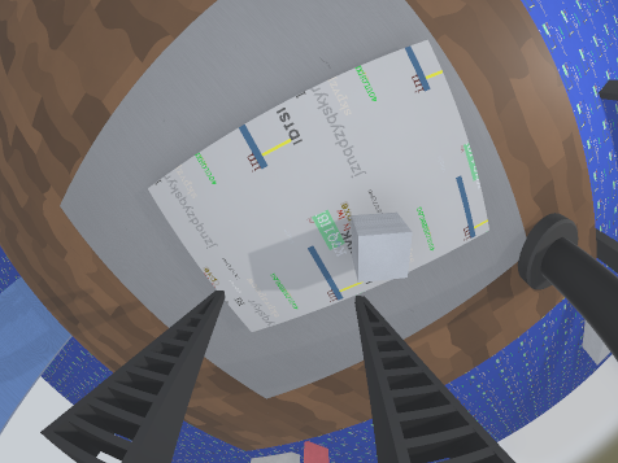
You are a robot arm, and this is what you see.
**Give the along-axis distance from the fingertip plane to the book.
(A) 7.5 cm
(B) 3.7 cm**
(A) 7.5 cm

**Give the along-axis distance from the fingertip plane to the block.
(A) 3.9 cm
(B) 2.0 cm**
(A) 3.9 cm

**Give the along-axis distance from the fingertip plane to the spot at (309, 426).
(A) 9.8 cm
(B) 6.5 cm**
(A) 9.8 cm

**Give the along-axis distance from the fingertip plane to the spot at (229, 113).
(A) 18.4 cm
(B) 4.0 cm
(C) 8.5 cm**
(C) 8.5 cm

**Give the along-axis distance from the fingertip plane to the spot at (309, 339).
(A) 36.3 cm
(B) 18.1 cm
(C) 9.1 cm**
(C) 9.1 cm

